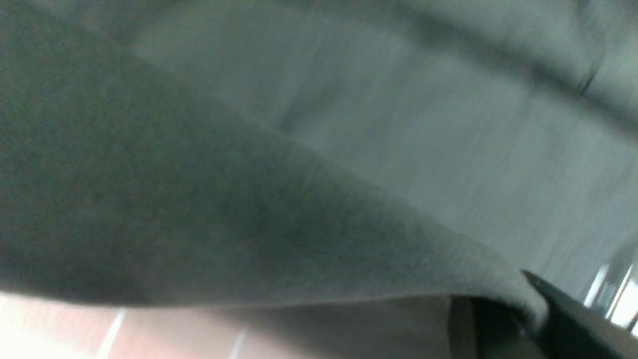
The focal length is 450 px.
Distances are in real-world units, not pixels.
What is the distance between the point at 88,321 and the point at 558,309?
16.9cm

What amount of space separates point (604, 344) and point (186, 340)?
0.512 feet

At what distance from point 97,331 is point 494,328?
0.160m

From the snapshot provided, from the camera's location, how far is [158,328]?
18.5 centimetres

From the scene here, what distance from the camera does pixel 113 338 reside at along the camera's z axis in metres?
0.182

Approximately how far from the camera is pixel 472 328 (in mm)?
84

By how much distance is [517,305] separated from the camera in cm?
8.9

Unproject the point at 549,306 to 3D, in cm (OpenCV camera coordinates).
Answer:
(4.4, 2.4, 9.1)

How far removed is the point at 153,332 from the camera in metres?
0.184

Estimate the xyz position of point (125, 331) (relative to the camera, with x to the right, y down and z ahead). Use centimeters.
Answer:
(-8.2, 5.8, 18.3)

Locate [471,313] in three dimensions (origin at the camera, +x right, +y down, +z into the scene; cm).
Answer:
(2.8, 2.4, 8.8)

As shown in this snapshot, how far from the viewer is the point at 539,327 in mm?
89

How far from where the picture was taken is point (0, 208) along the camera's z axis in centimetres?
12.7

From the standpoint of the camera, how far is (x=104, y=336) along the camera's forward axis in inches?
7.14

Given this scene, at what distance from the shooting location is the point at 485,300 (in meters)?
0.094
